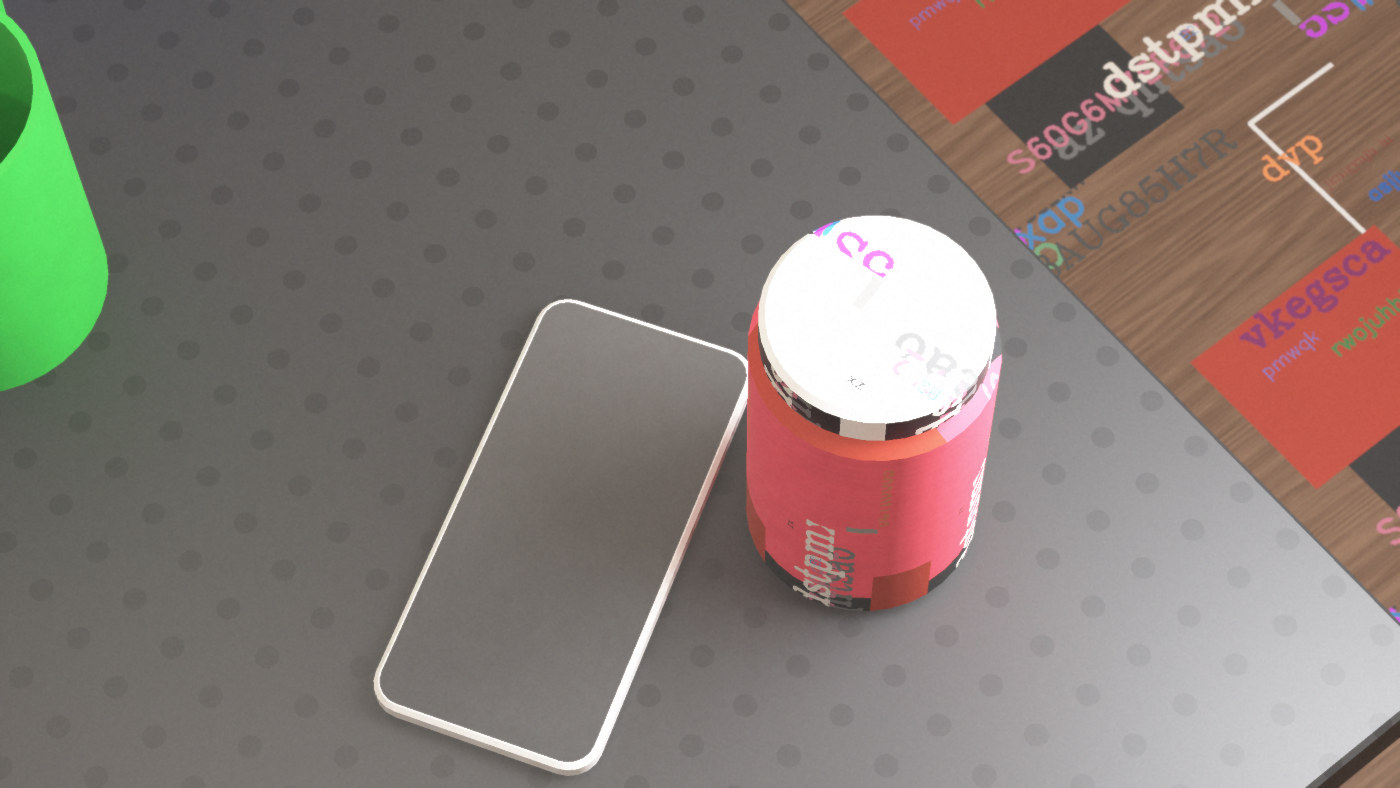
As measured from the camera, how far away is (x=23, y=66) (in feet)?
3.249

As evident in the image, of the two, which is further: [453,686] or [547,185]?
[547,185]

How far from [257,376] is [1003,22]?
3.122 feet

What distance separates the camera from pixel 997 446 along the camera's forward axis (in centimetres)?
103.0

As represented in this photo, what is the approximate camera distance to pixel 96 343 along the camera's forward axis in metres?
1.052

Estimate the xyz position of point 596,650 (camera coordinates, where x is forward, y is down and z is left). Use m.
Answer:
(0.988, 0.082, 0.033)

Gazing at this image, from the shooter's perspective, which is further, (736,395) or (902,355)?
(736,395)

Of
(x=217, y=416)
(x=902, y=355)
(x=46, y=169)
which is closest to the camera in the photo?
(x=902, y=355)

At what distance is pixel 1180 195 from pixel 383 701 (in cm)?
97.2

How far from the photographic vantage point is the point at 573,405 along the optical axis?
1030 millimetres

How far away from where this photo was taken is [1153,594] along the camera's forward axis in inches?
39.55

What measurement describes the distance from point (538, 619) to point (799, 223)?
0.574 feet

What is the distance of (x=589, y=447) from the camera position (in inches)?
40.24

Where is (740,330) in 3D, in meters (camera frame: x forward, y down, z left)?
(1.052, -0.021, -0.014)

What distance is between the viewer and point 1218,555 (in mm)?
1011

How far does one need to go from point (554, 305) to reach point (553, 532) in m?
0.085

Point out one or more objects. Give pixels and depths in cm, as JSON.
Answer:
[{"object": "jar", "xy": [869, 411], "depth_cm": 88.7}]

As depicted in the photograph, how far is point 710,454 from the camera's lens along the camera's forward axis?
1021 mm
